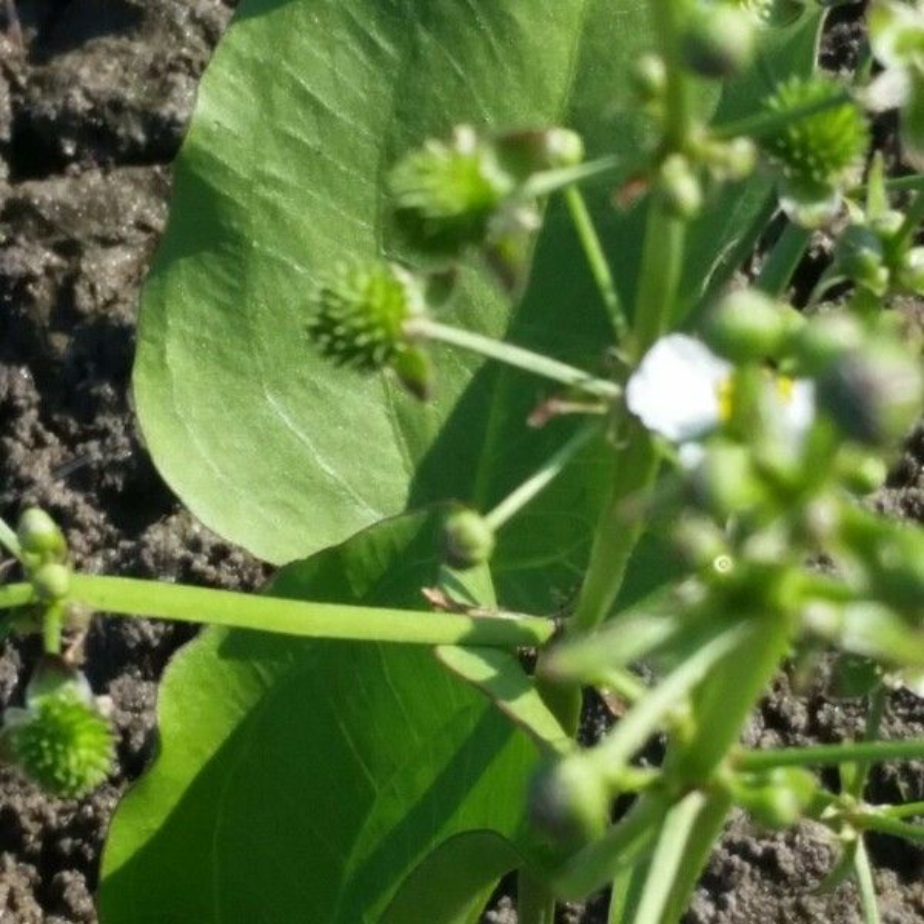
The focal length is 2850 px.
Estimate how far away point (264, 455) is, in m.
0.28
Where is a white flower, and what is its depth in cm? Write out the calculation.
Location: (707, 396)
Endpoints: (627, 384), (813, 415)
Apparent size = √((813 − 627)² + (415 − 384)²) = 189 px
True size ≈ 1.3 cm
Distance = focal length × true size ÷ apparent size = 2850 × 1.3 ÷ 189 = 19.6 cm
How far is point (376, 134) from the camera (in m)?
0.28
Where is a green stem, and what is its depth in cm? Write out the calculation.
Location: (305, 616)
Endpoints: (74, 593), (550, 635)
Apparent size = √((550 − 74)² + (635 − 593)²) = 478 px
True size ≈ 3.6 cm
Distance = focal length × true size ÷ apparent size = 2850 × 3.6 ÷ 478 = 21.5 cm
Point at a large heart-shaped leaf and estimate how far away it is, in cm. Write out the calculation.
Location: (319, 769)
Endpoints: (100, 907), (455, 679)
Apparent size = √((455 − 100)² + (907 − 679)²) = 422 px
True size ≈ 3.8 cm
Distance = focal length × true size ÷ apparent size = 2850 × 3.8 ÷ 422 = 25.7 cm
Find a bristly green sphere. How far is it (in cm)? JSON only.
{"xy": [816, 140], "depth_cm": 21.0}
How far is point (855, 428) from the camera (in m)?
0.17
